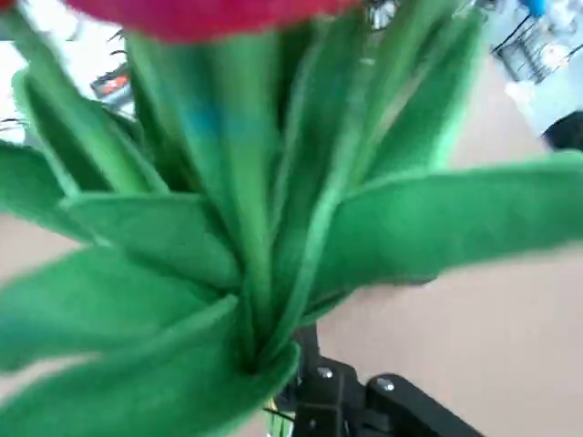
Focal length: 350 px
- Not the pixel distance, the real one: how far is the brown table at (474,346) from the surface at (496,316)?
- About 7.6 centimeters, straight-line.
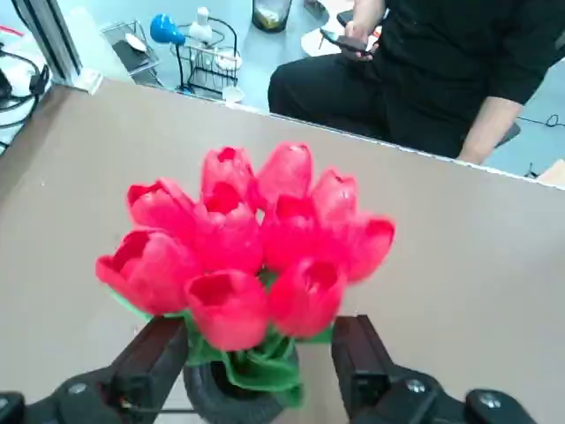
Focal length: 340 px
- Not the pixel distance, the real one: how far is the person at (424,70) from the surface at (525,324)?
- About 71.7 centimeters, straight-line.
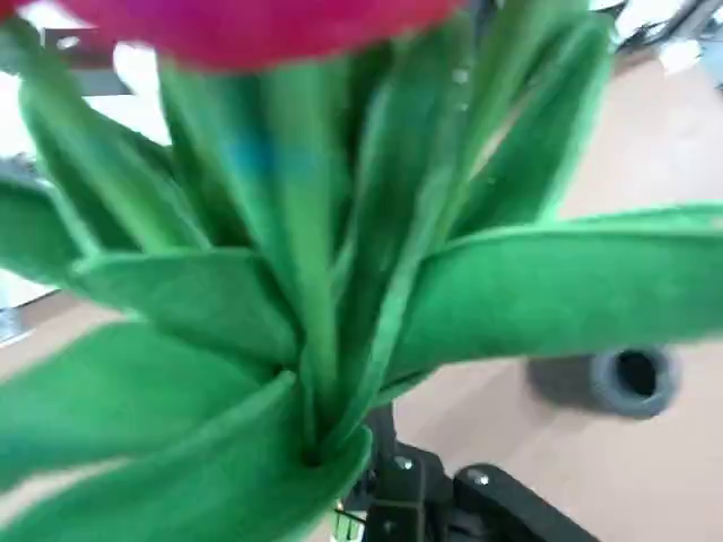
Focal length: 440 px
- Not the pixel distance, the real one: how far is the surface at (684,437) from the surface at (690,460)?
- About 2.9 centimeters, straight-line.
